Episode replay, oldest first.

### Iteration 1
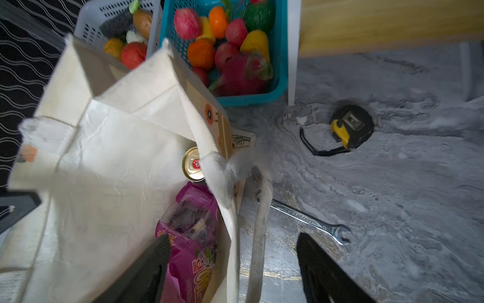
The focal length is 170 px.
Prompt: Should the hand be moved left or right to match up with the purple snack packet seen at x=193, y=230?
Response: left

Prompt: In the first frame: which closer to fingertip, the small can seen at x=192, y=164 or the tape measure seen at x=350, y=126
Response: the small can


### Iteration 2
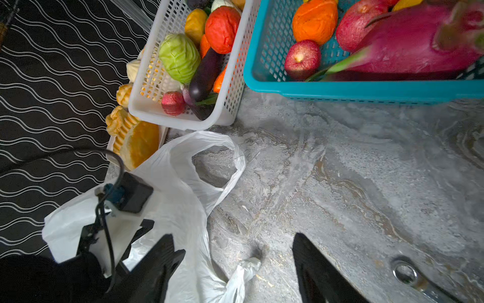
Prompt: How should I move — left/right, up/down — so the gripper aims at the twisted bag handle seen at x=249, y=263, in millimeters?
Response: right by 29mm, down by 204mm


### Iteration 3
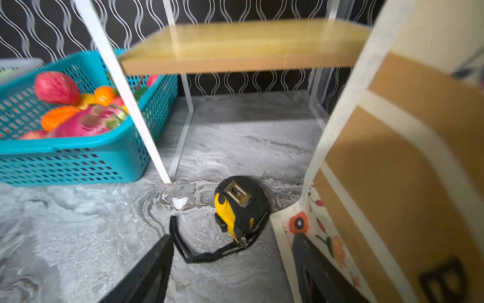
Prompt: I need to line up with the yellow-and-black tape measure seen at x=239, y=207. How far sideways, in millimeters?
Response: right by 10mm

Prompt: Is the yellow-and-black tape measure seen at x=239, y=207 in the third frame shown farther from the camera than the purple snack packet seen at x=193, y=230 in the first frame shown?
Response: no

